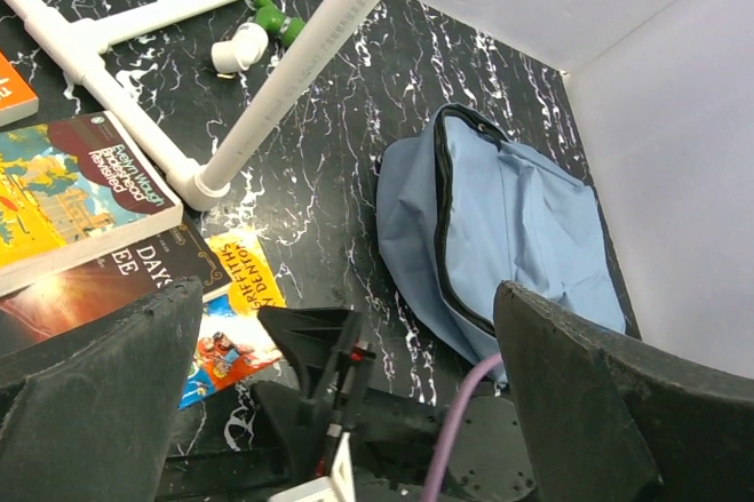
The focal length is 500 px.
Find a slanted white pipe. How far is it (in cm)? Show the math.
Location: (317, 53)
Edges: (286, 52), (316, 76)
Size in the image = √((316 - 286)² + (76 - 52)²) = 38 px
Real size ≈ 2.3 cm
Distance = focal length × real size / size in the image = 500 × 2.3 / 38 = 30.3 cm
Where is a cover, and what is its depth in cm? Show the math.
Location: (236, 347)
Edges: (230, 384), (255, 231)
Size in the image = √((255 - 230)² + (384 - 231)²) = 155 px
Real size ≈ 14.5 cm
Distance = focal length × real size / size in the image = 500 × 14.5 / 155 = 46.8 cm
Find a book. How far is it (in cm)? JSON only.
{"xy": [14, 204], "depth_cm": 36.8}
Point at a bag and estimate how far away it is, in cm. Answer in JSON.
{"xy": [485, 215], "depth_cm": 62.0}
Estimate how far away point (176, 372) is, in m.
0.13
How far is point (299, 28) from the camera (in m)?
0.62
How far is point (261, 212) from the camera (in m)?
0.53
